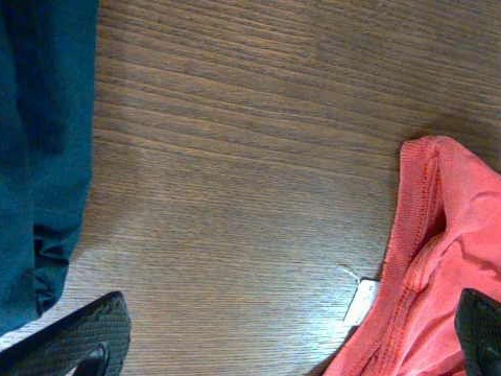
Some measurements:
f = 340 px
Q1. Robot, is the red fabric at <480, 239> under 6 cm from your finger tips? Answer yes or no.
A1. no

Q2. How much does the wrist need to advance for the fingertips to be even with the white label at <367, 290>?
A2. 8.3 cm

Q3. How far left or right should I steer the arm to line up with the white label at <367, 290>?
A3. 4.3 cm to the right

